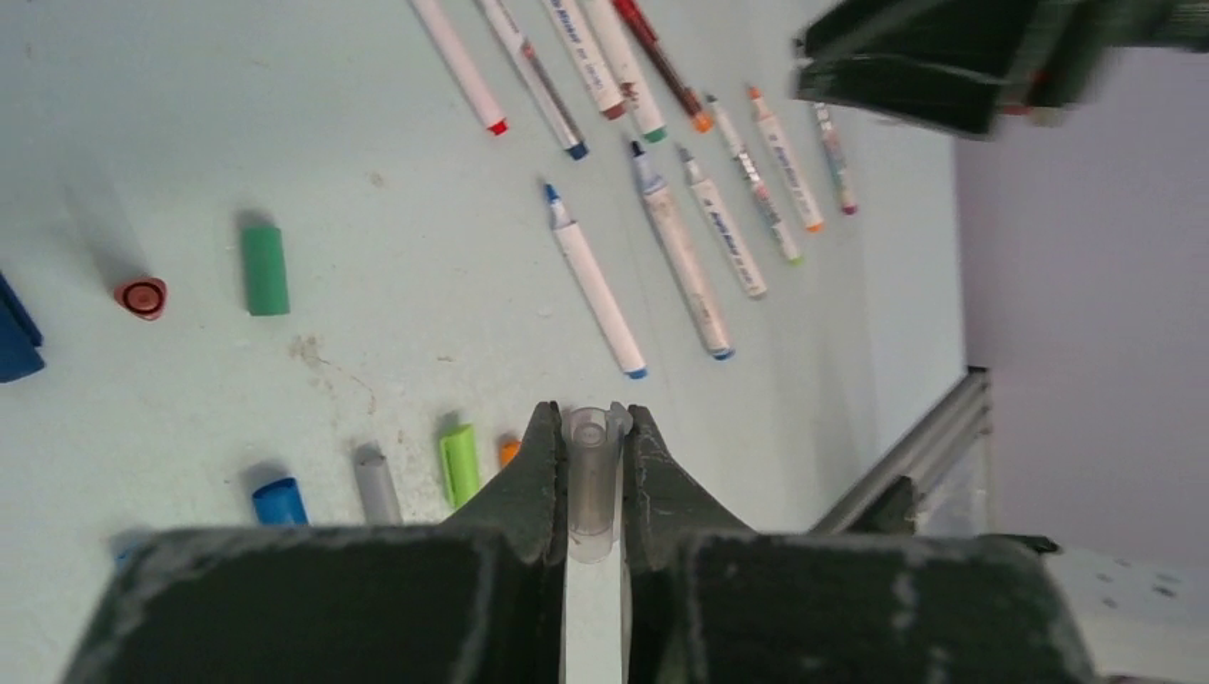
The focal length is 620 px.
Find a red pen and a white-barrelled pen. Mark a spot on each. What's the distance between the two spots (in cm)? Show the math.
Red pen: pixel (665, 63), depth ≈ 32.3 cm
White-barrelled pen: pixel (572, 242), depth ≈ 29.2 cm
Offset across the image ≈ 11.1 cm
Depth offset = 32.3 − 29.2 = 3.1 cm
Straight-line distance = √(offset across the image² + depth offset²) = √(11.1² + 3.1²) = 11.5 cm
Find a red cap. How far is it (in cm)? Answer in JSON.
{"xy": [140, 295], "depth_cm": 17.0}
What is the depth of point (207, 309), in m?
0.20
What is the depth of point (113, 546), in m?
0.19
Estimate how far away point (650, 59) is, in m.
0.32
